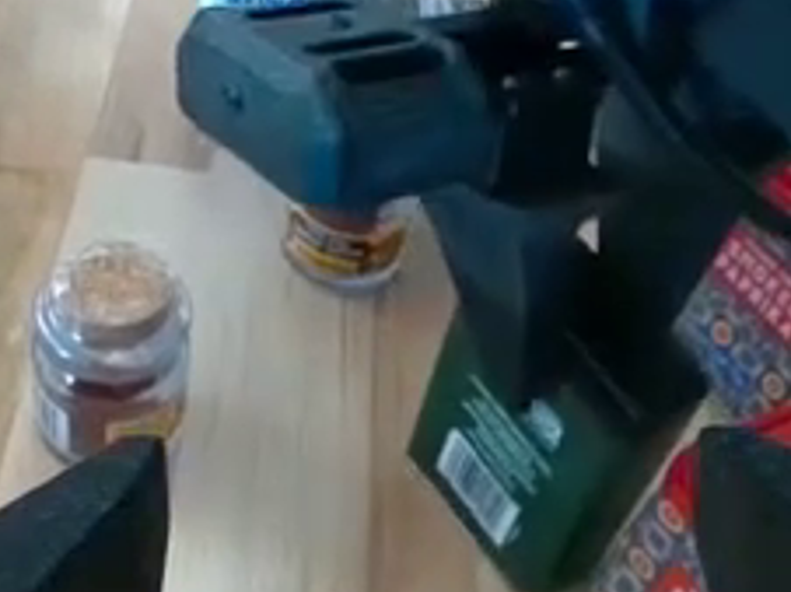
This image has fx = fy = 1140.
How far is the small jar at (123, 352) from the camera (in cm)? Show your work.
Physical size ≈ 3.8 cm
Endpoints: (33, 352), (187, 352)
Size in the image = 187 - 33 = 154 px
Depth = focal length · physical size / size in the image = 1140 · 3.8 / 154 = 28.1 cm
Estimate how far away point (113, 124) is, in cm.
41.0
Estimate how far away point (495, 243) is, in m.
0.24
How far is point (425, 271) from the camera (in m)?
0.38
